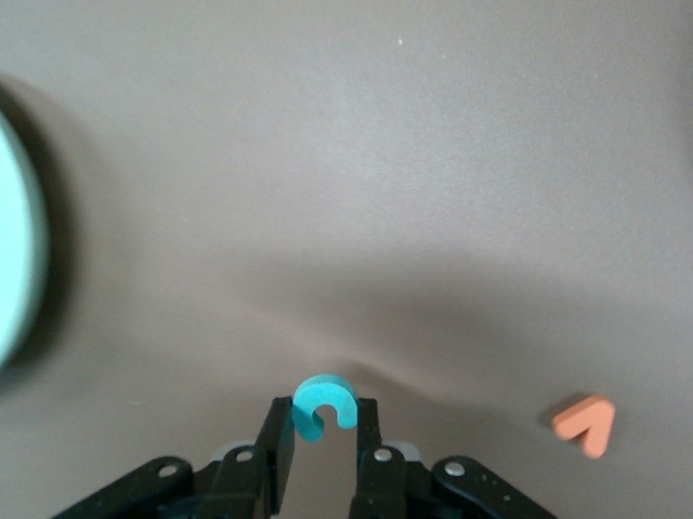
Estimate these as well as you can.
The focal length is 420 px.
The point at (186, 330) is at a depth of 21 cm.
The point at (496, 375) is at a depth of 19 cm.
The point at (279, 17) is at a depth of 19 cm.
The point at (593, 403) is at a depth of 18 cm.
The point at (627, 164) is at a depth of 18 cm.
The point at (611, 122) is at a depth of 17 cm.
